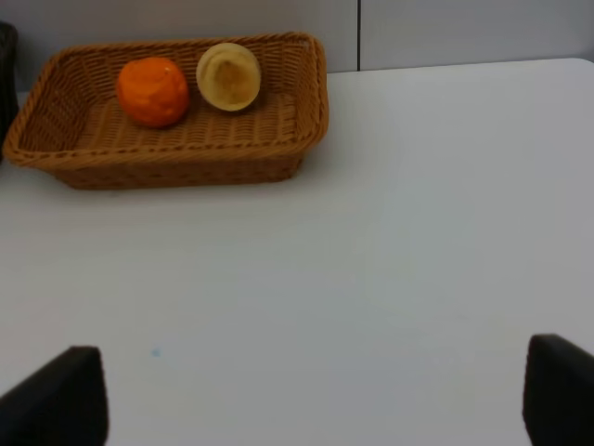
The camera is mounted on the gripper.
- the spot at pixel (372, 104) distance from viewpoint: 61.9 cm.
- camera depth of the spot at pixel (434, 400): 37.3 cm.
- the spot at pixel (372, 104)–the spot at pixel (56, 86) distance: 33.2 cm.
- the spot at pixel (170, 72) distance to camera: 55.9 cm.
